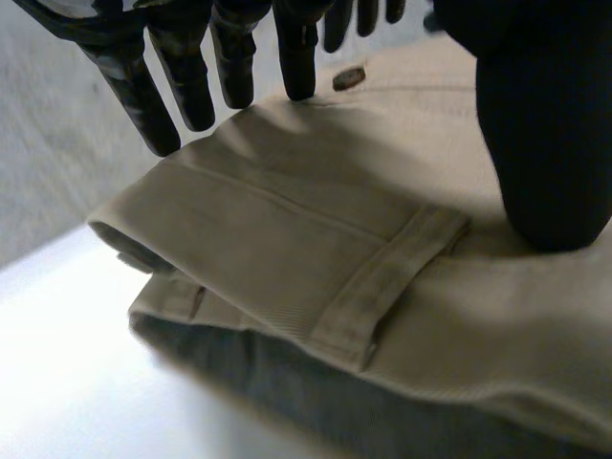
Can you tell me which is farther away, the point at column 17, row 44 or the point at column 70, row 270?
point at column 17, row 44
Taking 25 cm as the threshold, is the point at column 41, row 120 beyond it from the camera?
Yes
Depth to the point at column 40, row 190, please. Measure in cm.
48.7
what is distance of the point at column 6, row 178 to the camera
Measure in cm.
46.4
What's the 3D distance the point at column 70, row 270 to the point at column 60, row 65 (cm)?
30.4
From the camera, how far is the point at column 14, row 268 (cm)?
45.2
